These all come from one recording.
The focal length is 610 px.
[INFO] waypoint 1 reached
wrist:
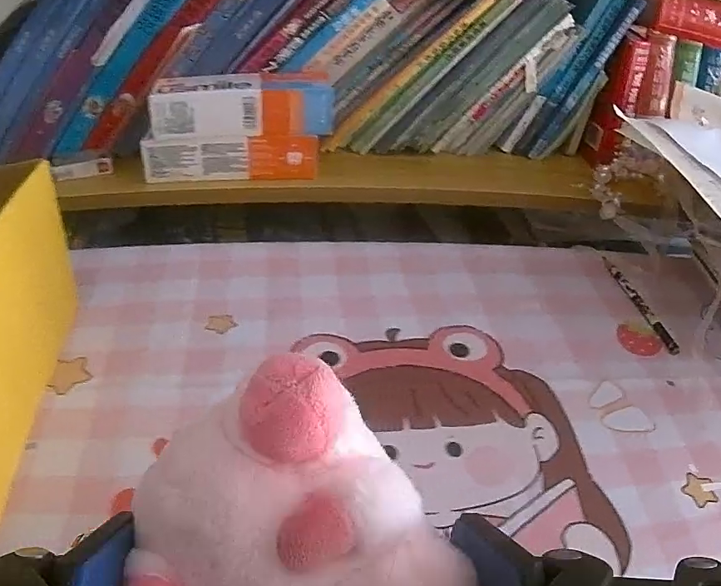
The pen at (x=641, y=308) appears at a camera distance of 460 millimetres.
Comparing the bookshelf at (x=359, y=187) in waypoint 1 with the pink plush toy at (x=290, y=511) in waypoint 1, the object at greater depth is the bookshelf.
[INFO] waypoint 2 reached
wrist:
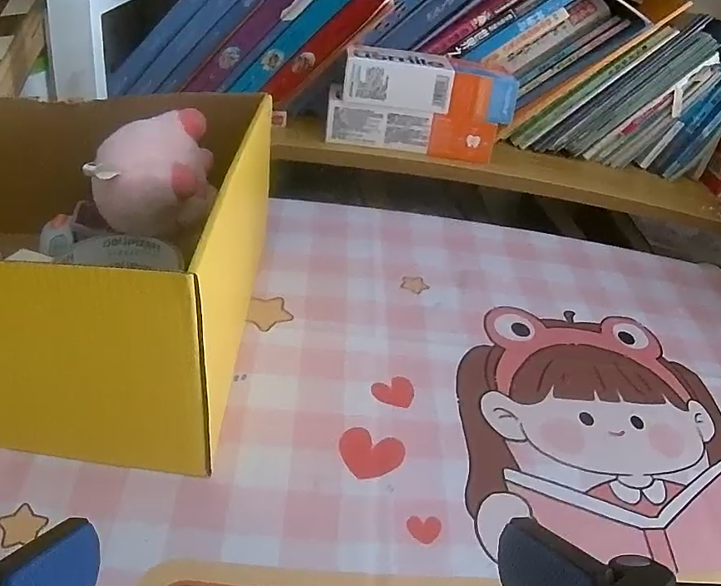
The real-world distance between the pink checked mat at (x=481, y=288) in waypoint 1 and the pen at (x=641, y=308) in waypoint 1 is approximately 133 millimetres.
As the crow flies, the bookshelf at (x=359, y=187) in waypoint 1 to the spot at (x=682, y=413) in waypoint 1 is 303 millimetres.
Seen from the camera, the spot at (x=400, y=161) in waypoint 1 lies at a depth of 554 millimetres.
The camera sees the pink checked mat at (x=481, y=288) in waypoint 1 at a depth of 467 millimetres.
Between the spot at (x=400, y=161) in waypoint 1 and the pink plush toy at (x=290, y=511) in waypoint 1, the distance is 475 millimetres.
